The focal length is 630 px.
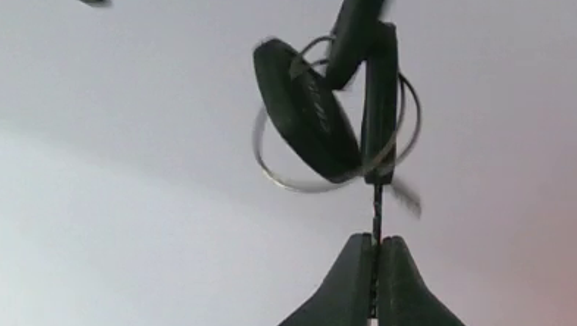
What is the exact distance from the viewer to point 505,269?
670 mm

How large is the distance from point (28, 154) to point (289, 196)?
30.3cm

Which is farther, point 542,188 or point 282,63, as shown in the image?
point 542,188

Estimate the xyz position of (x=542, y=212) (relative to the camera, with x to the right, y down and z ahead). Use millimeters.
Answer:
(278, 54, 660)

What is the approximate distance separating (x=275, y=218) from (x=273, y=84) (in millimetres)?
607

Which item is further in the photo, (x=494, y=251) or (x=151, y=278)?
(x=151, y=278)

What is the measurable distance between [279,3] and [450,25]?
19.0 centimetres

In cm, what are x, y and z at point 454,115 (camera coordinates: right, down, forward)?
(18.2, -5.2, 67.5)

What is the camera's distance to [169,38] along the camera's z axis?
28.77 inches

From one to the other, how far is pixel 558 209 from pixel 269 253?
0.325m

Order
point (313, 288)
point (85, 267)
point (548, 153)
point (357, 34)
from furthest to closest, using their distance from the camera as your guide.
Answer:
point (85, 267) → point (313, 288) → point (548, 153) → point (357, 34)

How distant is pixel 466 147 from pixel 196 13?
13.15 inches

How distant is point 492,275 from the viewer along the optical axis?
67.4 centimetres

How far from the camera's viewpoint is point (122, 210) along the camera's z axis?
751 millimetres

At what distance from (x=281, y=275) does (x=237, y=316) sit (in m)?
0.070

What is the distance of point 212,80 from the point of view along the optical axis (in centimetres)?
72.3

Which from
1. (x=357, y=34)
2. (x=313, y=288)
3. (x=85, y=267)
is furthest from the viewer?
(x=85, y=267)

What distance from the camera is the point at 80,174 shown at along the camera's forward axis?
0.758 m

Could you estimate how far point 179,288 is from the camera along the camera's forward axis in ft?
2.441

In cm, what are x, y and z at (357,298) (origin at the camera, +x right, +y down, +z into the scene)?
(1.1, 2.1, 9.9)

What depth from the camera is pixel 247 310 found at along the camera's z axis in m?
0.730

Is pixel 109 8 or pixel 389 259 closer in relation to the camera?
pixel 389 259

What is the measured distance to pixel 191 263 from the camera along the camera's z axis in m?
0.739
